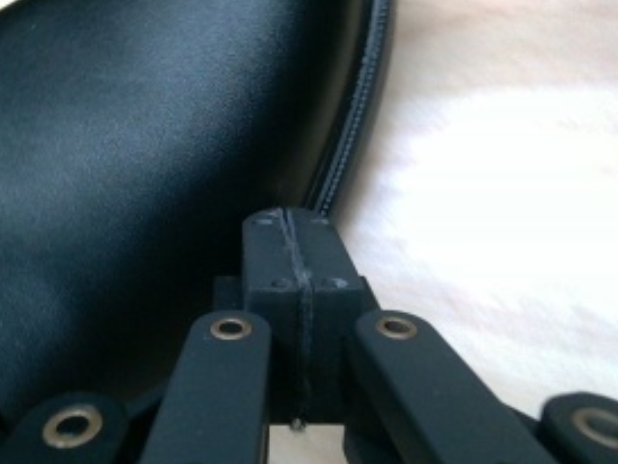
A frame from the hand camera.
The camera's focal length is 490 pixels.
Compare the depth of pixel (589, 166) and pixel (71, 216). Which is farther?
pixel (589, 166)
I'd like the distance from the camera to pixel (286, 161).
4.1in
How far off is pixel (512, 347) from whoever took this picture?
4.7in
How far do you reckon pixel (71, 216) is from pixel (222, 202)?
1.2in
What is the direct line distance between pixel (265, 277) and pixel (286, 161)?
1.3in
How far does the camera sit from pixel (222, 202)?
3.9in
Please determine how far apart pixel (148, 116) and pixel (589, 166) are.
4.0in
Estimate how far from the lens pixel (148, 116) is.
3.7in
